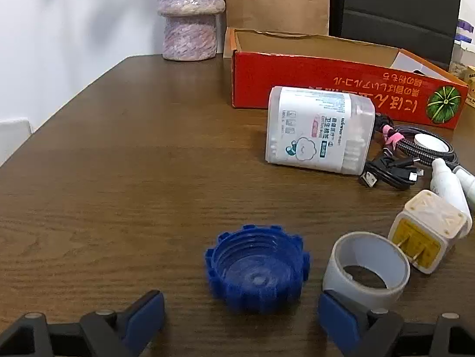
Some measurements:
**If we keep only the pixel columns to the left of the cream plug adapter's center, is the blue ridged cap at (x=257, y=267)'s center kept?**
yes

**If someone meant to list the cream plug adapter and the blue ridged cap at (x=257, y=267) from right to left but mistakenly went left to right, which would they name first, the cream plug adapter or the blue ridged cap at (x=257, y=267)?**
the blue ridged cap

